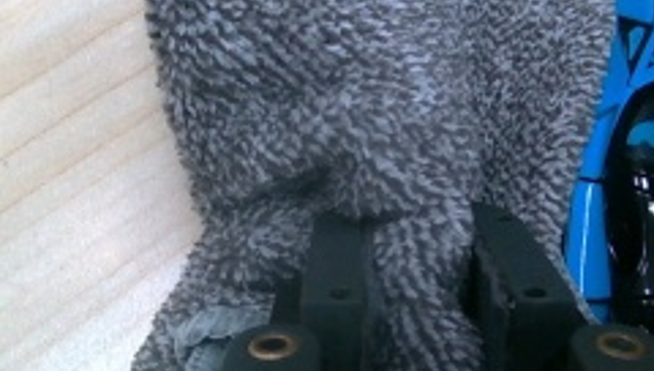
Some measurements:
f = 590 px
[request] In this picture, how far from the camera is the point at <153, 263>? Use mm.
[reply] 122
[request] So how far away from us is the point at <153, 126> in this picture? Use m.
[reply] 0.134
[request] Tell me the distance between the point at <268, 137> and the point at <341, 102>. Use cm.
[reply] 1.2
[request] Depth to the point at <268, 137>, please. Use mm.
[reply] 87
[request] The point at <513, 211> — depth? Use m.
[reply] 0.095
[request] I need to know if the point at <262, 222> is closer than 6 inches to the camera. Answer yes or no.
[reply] yes
